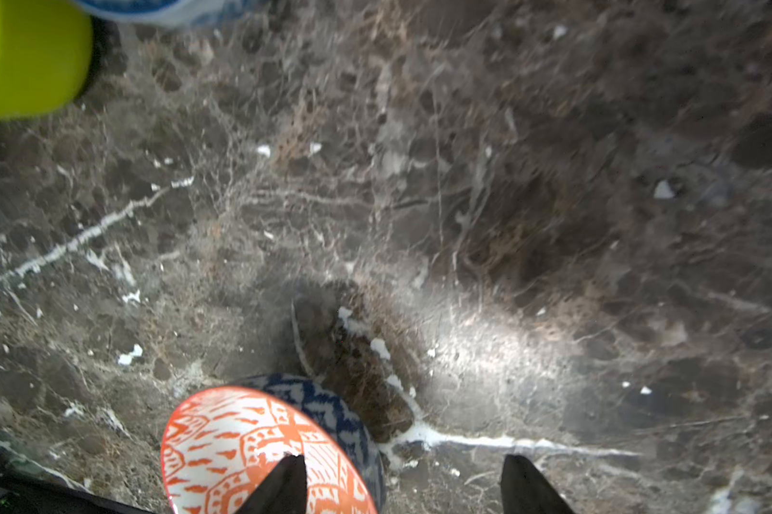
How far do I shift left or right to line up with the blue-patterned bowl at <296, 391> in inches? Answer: Roughly 1.8 inches to the left.
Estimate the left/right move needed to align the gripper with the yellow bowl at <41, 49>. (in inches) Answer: Close to 6.4 inches to the left.
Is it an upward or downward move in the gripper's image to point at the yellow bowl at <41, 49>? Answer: Up.
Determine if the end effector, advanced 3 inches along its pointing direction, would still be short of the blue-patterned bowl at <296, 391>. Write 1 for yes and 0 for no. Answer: 0
